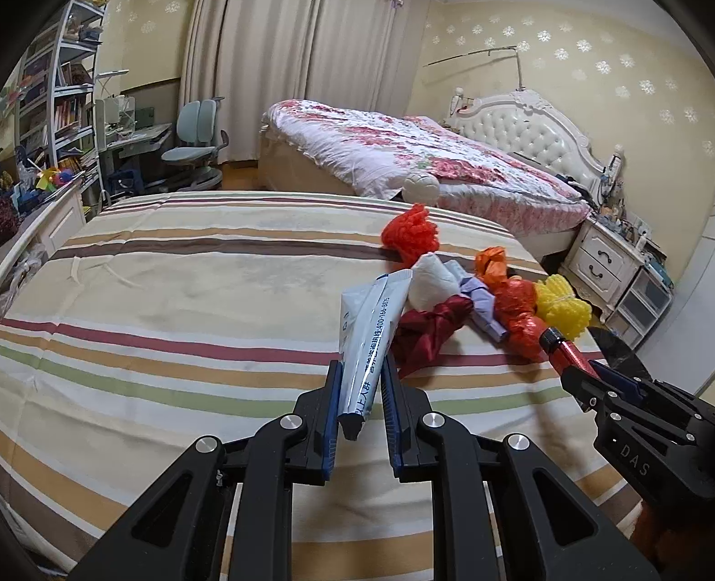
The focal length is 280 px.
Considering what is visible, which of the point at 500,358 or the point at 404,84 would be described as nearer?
the point at 500,358

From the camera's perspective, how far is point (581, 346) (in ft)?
0.804

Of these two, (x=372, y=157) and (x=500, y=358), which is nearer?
(x=500, y=358)

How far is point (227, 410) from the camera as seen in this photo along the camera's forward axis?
147mm

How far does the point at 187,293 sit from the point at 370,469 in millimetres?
207

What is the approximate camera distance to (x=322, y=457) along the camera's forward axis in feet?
0.221

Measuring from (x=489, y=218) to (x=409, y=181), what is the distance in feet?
1.417

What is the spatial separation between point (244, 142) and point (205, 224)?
263.6cm

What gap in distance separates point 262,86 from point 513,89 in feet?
7.941

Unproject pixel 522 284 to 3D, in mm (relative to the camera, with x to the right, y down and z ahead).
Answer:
(152, -7, 226)

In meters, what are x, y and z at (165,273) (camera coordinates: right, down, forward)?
(-0.195, -0.019, 0.234)

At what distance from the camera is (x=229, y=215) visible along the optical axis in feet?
1.124

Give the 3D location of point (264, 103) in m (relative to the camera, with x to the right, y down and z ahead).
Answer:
(-0.902, -1.821, 2.154)

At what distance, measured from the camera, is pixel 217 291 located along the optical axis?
0.228 meters

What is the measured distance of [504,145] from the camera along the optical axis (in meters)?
2.108

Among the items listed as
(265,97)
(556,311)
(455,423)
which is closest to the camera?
(455,423)

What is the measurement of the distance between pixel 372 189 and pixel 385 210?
0.955ft

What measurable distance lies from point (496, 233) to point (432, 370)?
0.349 metres

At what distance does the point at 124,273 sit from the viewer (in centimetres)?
22.2

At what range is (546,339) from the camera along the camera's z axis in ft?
0.573

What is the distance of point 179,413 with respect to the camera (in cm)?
13.6

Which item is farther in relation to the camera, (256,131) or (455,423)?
(256,131)

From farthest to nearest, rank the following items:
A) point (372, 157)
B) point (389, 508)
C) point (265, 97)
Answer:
point (265, 97) → point (372, 157) → point (389, 508)
